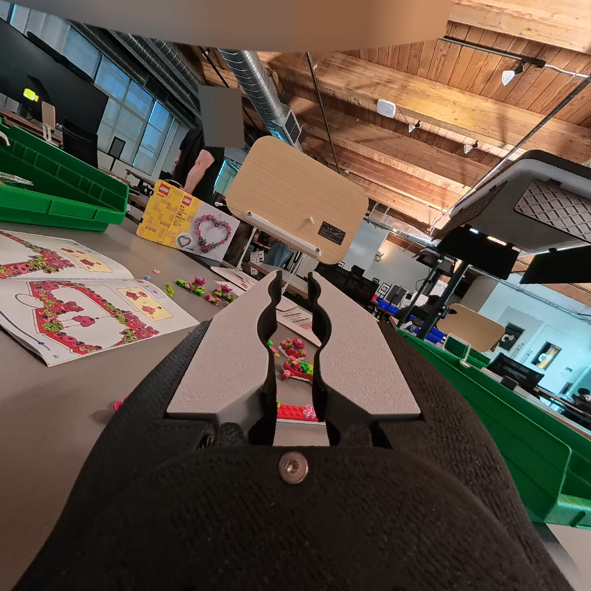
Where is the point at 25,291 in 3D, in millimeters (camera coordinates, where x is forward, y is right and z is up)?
(214, -234, 3)

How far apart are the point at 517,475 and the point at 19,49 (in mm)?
6927

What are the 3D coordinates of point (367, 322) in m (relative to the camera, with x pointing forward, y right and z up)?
(0.095, 0.028, -0.010)

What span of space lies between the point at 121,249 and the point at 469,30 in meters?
3.588

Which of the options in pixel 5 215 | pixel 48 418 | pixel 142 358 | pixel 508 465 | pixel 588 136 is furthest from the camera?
pixel 588 136

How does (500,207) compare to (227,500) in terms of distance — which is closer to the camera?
(227,500)

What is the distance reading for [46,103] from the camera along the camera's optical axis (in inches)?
104.00

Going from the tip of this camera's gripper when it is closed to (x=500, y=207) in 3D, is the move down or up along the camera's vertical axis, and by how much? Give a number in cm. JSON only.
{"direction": "up", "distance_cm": 12.5}

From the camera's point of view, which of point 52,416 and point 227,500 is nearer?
point 227,500

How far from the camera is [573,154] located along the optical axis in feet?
8.694

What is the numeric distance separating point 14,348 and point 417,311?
2.662 metres

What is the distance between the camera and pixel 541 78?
2369 mm

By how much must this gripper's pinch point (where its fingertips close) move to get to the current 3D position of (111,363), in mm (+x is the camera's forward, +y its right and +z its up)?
(45, -147, -68)

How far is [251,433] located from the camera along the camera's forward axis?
7.65 inches

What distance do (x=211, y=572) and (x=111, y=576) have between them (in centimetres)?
1.5

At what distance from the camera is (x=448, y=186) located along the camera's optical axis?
16.320 ft

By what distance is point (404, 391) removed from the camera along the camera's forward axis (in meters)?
0.069

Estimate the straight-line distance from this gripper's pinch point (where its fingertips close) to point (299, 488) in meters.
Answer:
0.117

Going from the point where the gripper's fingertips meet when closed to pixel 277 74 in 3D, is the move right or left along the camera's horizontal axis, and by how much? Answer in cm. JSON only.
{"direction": "left", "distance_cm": 31.0}

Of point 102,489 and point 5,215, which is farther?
point 5,215

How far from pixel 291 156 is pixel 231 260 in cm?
260.6

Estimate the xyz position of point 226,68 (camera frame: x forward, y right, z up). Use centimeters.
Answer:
(485.7, -135.4, 444.6)

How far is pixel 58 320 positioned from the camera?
8.20 inches

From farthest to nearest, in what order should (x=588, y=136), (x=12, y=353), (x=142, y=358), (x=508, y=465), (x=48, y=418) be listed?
1. (x=588, y=136)
2. (x=508, y=465)
3. (x=142, y=358)
4. (x=12, y=353)
5. (x=48, y=418)

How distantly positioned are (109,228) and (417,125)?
4.473 m

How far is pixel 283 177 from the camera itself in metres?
0.640

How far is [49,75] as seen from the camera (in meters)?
4.134
